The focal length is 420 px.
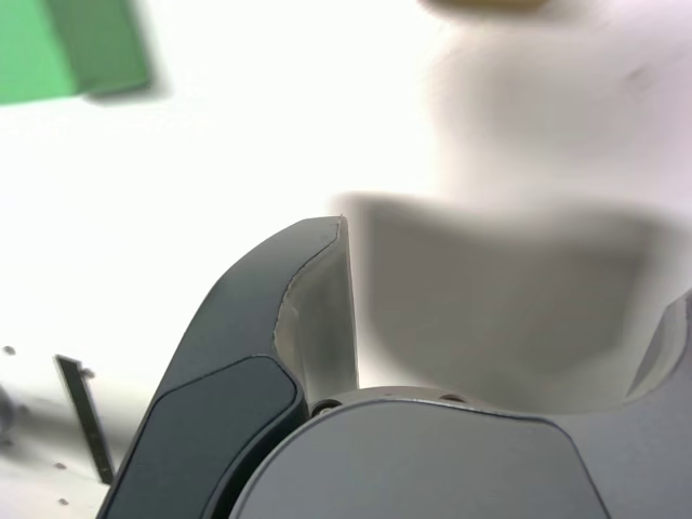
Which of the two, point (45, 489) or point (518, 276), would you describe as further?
point (45, 489)

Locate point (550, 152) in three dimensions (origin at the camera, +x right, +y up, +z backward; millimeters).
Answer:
(71, 36, -143)

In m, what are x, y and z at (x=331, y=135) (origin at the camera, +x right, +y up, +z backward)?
(-0.004, 0.047, -0.160)

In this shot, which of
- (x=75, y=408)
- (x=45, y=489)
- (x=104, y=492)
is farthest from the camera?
(x=45, y=489)

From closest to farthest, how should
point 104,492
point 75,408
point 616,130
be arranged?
point 616,130 → point 75,408 → point 104,492

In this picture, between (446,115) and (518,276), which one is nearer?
(446,115)

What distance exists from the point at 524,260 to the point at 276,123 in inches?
4.33

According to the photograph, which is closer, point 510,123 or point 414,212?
point 510,123

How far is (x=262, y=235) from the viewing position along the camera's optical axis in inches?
7.49

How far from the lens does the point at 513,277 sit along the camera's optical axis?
169mm

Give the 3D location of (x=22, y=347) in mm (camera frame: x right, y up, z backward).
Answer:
(-220, -60, -287)

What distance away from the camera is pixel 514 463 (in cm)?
5.3

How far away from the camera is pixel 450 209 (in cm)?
16.2

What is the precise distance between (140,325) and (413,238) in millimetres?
169

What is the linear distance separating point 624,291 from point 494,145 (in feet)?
0.251

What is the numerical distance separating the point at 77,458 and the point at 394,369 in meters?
0.303

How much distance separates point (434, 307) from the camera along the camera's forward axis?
7.29 inches

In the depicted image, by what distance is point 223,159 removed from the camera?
176 millimetres

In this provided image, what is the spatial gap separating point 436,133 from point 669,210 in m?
0.083

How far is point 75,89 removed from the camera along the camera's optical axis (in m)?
0.134

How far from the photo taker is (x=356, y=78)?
148 millimetres

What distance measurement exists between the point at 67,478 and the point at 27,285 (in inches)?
8.70

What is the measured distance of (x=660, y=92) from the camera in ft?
0.416
